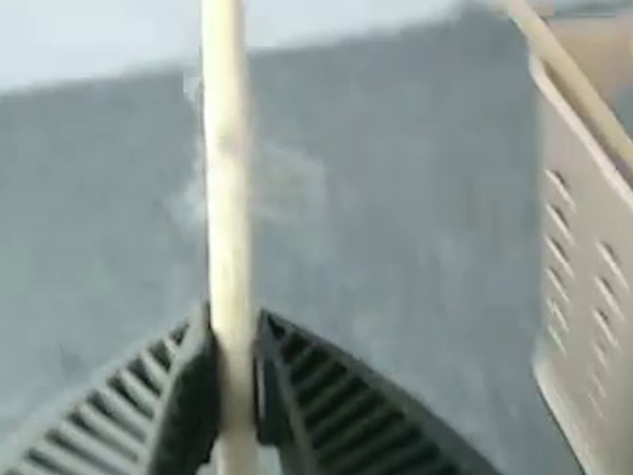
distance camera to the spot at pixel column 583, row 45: 24 cm
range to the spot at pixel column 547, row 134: 24 cm
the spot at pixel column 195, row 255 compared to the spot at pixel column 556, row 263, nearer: The spot at pixel column 556, row 263
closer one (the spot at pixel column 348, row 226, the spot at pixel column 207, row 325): The spot at pixel column 207, row 325
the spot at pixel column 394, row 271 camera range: 38 cm
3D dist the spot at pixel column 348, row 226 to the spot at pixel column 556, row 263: 14 cm
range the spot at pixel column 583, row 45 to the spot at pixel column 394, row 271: 16 cm
